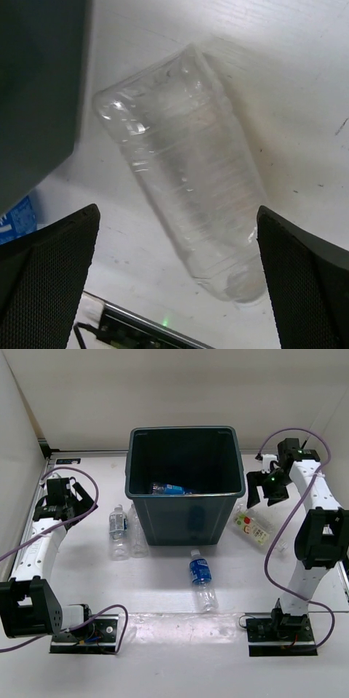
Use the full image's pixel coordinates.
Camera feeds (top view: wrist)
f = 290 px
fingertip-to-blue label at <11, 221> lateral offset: 0.197 m to the left.
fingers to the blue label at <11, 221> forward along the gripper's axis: 0.083 m.
